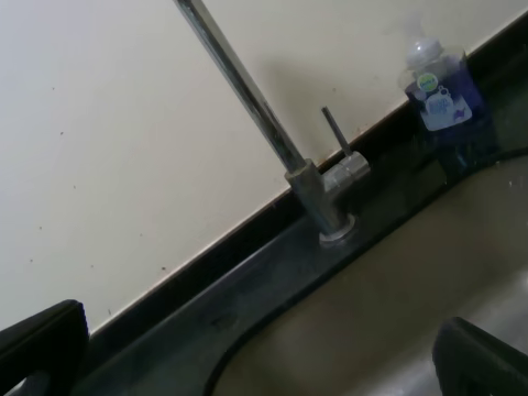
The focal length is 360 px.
How far am I from the soap bottle seen at 436,83, measured at the fingertips? [centimetres] 42.8 centimetres
The faucet: how far in front of the fingers, along the direction the hand points? [centimetres] 29.3 centimetres
Based on this wrist cam shot, is the faucet left of where the TCP is now? (yes/no) No
